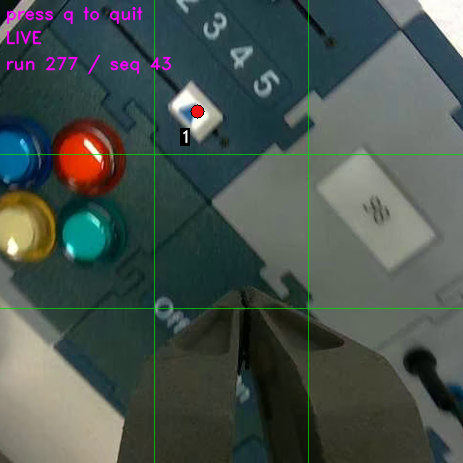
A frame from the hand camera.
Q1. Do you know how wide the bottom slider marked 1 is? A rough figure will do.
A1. 19 mm

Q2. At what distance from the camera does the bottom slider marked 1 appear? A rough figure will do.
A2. 156 mm

